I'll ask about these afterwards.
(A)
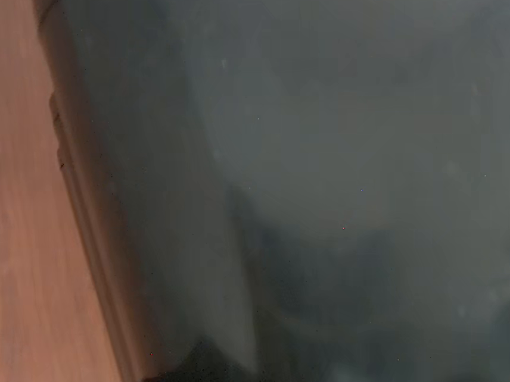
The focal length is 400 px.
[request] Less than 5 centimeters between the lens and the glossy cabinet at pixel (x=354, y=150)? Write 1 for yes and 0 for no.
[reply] 0
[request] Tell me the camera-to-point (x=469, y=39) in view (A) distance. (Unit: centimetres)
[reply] 12.5
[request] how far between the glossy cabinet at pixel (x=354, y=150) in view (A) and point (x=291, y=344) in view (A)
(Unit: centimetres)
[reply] 4.6
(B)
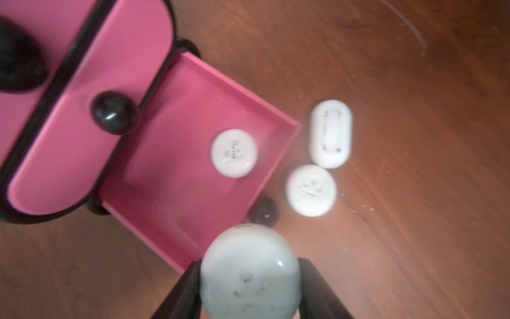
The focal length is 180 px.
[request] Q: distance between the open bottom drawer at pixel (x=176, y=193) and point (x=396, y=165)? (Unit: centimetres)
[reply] 24.9
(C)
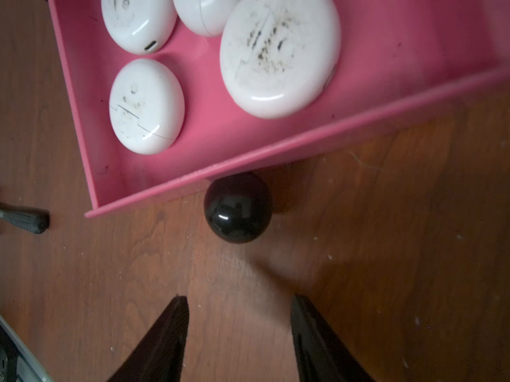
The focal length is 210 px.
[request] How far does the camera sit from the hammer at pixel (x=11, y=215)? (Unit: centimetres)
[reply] 22.2
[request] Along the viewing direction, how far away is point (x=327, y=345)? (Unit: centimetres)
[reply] 7.1
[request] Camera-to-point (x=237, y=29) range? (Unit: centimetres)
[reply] 8.6
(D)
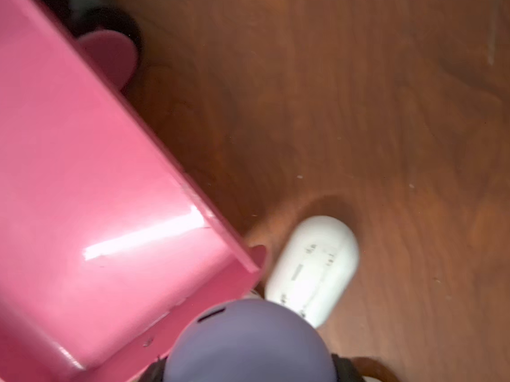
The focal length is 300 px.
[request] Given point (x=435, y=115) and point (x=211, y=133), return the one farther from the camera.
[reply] point (x=211, y=133)
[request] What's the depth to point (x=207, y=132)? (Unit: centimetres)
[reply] 20.7
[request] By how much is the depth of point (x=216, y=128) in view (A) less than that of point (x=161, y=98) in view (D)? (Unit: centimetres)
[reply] 12.6
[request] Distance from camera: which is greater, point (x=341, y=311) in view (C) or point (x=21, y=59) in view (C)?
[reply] point (x=21, y=59) in view (C)
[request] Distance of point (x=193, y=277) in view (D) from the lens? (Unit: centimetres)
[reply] 18.1
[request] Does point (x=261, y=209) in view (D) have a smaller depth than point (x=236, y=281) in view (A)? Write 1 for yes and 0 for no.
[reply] 0
